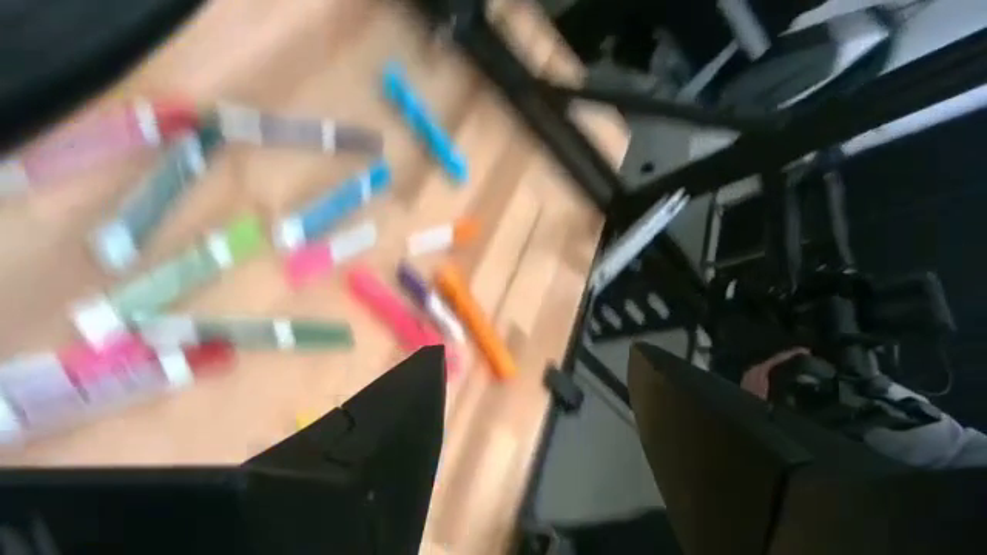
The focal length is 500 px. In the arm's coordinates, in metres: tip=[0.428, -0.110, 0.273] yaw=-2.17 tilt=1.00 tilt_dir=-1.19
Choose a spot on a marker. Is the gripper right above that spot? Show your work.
Marker: at (398, 93)
Spot straight below the gripper: (217, 458)
Offset right in the image ~ 0.081 m
Offset up in the image ~ 0.328 m
Image right, in the arm's axes = (cos(yaw), sin(yaw)) = (cos(-2.17), sin(-2.17)) = (-0.564, -0.826)
Image up, in the arm's axes = (-sin(yaw), cos(yaw)) = (0.826, -0.564)
Move = offset right * image right + offset up * image up = 0.081 * (-0.564, -0.826) + 0.328 * (0.826, -0.564) = (0.225, -0.252) m
New position = tip + move = (0.428, -0.110) + (0.225, -0.252) = (0.653, -0.362) m
Length of the move = sqrt(0.225**2 + (-0.252)**2) = 0.338 m
Lined up (within 0.02 m)? 0.338 >= 0.02, so no
